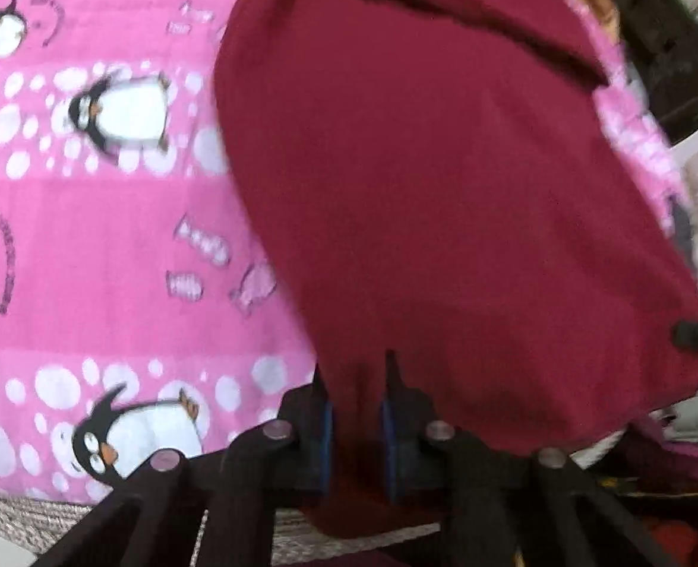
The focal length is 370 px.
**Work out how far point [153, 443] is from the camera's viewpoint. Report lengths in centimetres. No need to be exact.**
About 11 centimetres.

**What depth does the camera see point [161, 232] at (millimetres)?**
It's 128 millimetres away.

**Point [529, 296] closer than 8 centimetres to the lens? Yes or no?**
no

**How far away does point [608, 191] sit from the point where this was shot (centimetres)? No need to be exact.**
23 centimetres from the camera.

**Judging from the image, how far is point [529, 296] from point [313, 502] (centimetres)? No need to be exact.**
My estimate is 15 centimetres.

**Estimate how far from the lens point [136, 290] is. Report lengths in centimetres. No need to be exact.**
Estimated at 12 centimetres.

